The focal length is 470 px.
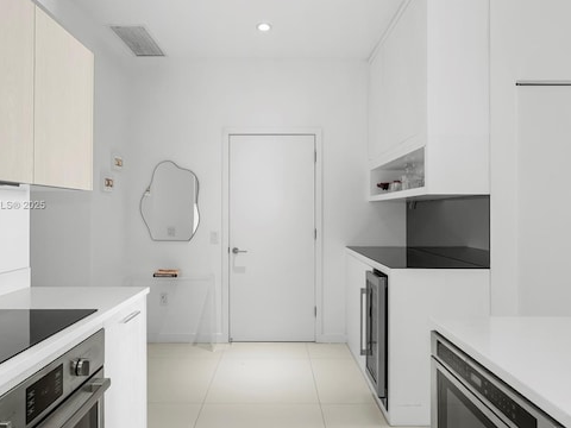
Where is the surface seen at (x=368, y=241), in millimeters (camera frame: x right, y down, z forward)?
(755, 255, 4292)

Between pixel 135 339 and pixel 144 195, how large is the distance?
2489 millimetres

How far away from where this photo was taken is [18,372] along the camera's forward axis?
109cm

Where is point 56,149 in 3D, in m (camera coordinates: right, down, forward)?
(-0.90, -0.26, 1.81)

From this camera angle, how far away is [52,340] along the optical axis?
1.27 m

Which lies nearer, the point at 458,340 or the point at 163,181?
the point at 458,340

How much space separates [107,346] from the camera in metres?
1.67

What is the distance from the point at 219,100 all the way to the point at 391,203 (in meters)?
1.84

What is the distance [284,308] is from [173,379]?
50.1 inches

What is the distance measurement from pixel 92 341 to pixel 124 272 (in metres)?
2.77

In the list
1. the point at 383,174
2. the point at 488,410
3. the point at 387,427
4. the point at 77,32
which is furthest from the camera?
the point at 383,174

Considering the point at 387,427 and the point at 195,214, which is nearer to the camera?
the point at 387,427

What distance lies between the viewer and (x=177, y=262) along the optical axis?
425 cm

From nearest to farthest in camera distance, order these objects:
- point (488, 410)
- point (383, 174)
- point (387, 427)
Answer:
point (488, 410) → point (387, 427) → point (383, 174)

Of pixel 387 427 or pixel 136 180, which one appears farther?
pixel 136 180

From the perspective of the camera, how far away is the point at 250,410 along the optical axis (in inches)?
112

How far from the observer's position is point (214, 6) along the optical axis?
3112mm

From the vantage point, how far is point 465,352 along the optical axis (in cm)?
125

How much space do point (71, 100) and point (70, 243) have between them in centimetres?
178

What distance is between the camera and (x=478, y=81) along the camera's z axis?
2647 mm

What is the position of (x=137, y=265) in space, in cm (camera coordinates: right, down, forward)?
(-136, 47, 425)

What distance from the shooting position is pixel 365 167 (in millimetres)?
4279

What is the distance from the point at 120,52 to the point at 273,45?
4.34ft
